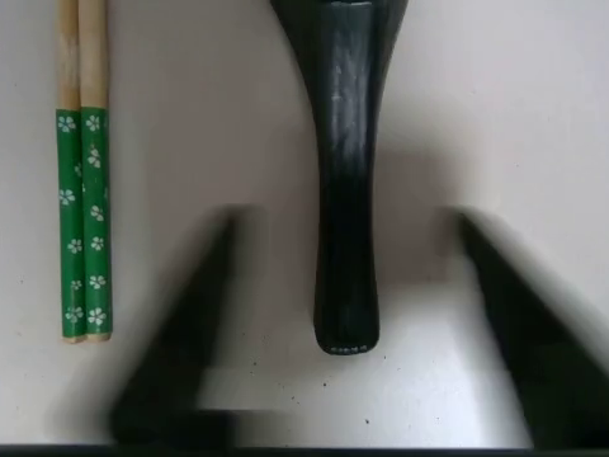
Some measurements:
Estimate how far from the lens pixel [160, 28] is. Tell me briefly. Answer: Roughly 0.128 m.
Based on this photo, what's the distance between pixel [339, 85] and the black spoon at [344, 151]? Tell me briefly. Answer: Best guess: 0.018 m.
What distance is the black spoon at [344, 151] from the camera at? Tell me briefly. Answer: About 0.116 m from the camera.
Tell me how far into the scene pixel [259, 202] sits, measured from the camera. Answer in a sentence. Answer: It's roughly 0.136 m from the lens.
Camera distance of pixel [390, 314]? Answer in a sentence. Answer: The camera is 0.140 m from pixel [390, 314].
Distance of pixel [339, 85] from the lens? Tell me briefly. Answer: Estimated at 0.112 m.
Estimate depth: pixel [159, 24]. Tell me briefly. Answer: Maybe 0.127 m.
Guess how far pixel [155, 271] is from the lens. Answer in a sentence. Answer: The camera is 0.140 m from pixel [155, 271].
